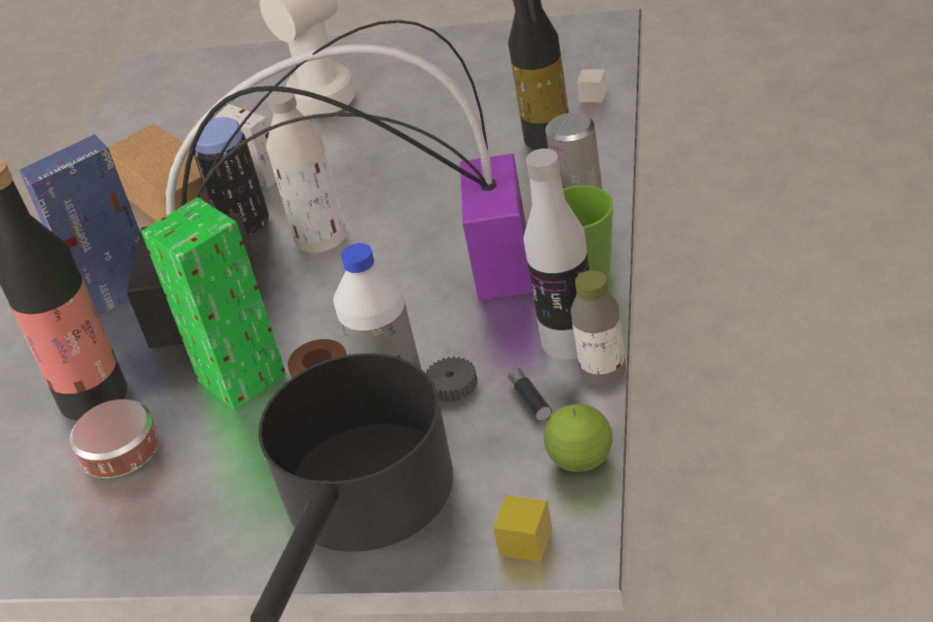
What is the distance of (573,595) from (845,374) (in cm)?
120.9

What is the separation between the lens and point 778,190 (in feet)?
9.082

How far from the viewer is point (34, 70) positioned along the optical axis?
141.76 inches

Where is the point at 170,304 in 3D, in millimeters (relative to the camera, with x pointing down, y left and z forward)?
(-6, 302, 1508)

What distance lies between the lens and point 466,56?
2.004 m

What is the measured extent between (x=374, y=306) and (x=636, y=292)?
1.247m

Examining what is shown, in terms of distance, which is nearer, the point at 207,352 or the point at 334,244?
the point at 207,352

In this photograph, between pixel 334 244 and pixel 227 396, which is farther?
pixel 334 244

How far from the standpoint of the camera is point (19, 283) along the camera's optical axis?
144.4 centimetres

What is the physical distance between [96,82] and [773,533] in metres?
2.081

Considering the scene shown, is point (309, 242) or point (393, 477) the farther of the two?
point (309, 242)

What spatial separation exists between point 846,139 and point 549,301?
61.62 inches

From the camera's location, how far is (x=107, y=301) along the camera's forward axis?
5.563 ft

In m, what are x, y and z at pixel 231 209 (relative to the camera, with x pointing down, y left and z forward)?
(-0.119, 0.276, 1.737)

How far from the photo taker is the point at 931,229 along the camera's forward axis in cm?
261.1

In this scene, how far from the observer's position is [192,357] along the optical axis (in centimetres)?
154.8

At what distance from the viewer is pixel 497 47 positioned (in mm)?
2011
